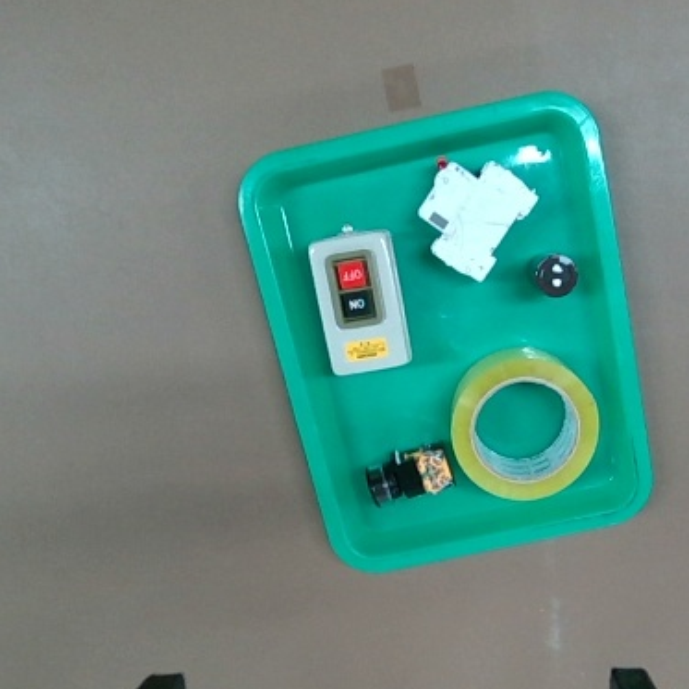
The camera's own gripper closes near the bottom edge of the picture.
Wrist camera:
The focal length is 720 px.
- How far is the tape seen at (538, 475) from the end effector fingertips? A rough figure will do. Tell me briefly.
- Roughly 0.40 m.
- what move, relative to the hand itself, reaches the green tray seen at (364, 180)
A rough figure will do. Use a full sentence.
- You'd move 0.05 m to the left, 0.20 m up and 0.39 m forward.
